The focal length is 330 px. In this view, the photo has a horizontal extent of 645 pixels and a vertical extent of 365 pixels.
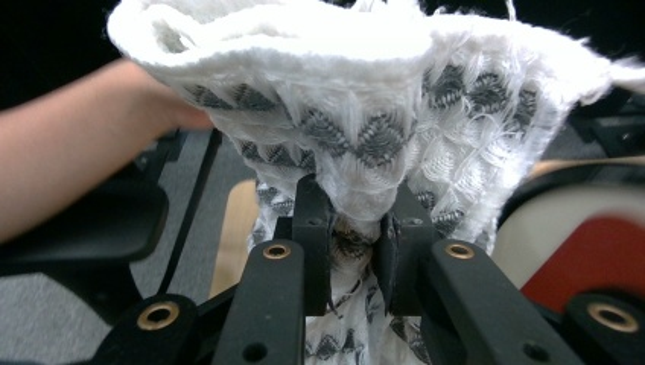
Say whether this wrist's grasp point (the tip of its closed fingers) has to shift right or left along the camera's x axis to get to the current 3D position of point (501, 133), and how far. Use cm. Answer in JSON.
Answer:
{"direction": "right", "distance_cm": 3.8}

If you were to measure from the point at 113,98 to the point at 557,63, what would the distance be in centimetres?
25.3

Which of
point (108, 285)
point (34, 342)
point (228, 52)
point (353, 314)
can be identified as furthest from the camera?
point (34, 342)

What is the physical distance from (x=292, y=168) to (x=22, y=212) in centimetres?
27.8

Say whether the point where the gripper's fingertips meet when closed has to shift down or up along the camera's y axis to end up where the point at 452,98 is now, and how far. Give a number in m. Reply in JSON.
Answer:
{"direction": "up", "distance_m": 0.028}

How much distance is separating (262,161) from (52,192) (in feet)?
0.833

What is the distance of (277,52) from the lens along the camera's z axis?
0.062m

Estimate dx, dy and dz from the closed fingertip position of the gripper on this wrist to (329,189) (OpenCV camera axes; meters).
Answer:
(-0.007, -0.005, -0.029)

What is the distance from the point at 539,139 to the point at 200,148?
1.440 meters

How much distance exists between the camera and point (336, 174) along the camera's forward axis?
7.6 cm

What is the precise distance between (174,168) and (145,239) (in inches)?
45.45

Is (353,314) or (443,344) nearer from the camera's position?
(443,344)

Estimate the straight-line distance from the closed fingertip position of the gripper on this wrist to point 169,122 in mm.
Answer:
186

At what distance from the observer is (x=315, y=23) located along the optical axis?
67mm

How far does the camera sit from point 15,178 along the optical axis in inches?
9.41

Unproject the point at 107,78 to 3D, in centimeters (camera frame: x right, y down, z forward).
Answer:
(-14.9, -7.2, 22.8)

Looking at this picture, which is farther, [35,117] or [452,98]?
[35,117]

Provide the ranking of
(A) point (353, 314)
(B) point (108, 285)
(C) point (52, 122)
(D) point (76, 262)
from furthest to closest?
(B) point (108, 285)
(D) point (76, 262)
(C) point (52, 122)
(A) point (353, 314)

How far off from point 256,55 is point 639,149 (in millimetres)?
1644

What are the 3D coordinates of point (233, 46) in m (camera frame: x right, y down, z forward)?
(-0.017, -0.026, 0.063)

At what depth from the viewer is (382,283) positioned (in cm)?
8.5

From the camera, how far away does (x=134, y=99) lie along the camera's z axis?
0.748 feet

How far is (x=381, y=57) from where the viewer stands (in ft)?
0.190

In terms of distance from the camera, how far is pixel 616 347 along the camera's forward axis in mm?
50

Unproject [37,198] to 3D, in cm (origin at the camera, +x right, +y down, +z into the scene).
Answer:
(-21.9, 1.2, 25.2)

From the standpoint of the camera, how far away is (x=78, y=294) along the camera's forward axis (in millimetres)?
356

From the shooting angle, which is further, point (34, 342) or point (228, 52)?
point (34, 342)
